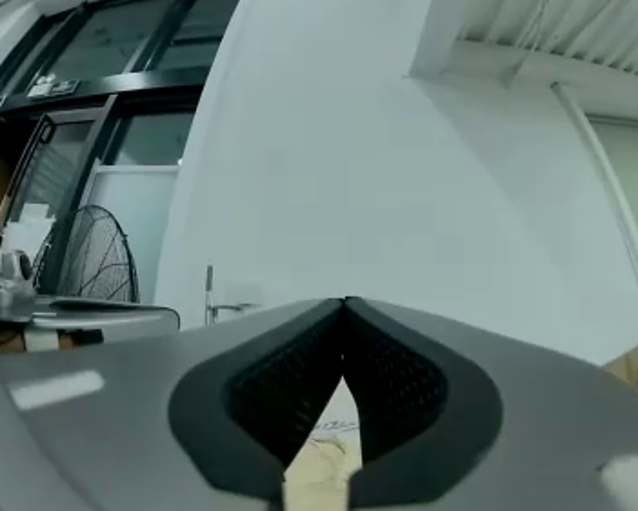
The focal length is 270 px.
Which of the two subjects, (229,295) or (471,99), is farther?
(471,99)

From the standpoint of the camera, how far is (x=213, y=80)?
126.4cm

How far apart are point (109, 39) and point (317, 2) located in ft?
7.930

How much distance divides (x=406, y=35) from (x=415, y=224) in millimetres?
1113

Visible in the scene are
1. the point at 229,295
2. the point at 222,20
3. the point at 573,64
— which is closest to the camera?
the point at 229,295

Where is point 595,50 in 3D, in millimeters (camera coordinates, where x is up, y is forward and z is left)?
(1337, 1037, -2056)

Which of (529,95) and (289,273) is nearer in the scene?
(289,273)

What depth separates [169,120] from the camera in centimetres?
166.4

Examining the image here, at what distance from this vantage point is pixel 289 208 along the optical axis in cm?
110.1

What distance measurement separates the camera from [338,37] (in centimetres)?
132.8

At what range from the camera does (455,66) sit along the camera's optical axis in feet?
3.987

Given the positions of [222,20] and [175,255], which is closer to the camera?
[175,255]

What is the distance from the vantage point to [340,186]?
3.666 feet

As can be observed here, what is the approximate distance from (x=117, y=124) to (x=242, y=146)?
1301 millimetres

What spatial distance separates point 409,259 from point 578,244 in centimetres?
90.0

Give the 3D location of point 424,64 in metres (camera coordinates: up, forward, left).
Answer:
(1.012, 1.174, -0.574)

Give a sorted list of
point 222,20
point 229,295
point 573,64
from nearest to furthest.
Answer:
point 229,295 < point 573,64 < point 222,20

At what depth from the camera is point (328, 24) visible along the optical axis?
136.0 cm

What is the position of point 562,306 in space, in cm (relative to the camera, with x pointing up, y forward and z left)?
(-29.7, 98.2, -103.6)

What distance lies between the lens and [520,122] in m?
1.181

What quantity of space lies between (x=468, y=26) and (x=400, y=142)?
0.945 metres

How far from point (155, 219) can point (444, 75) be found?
1852mm

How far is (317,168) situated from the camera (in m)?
1.136
